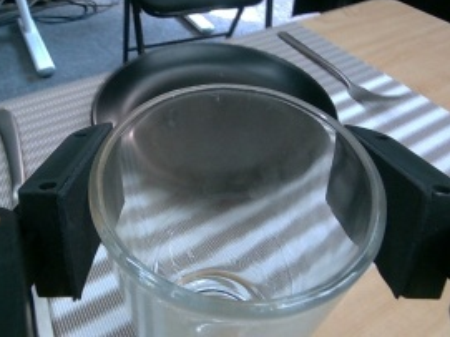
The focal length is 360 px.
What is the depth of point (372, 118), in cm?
35.2
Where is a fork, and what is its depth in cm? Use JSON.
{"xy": [362, 95], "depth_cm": 37.6}
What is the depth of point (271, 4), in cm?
108.9
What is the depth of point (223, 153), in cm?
12.3
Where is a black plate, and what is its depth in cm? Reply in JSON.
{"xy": [181, 67], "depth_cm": 37.4}
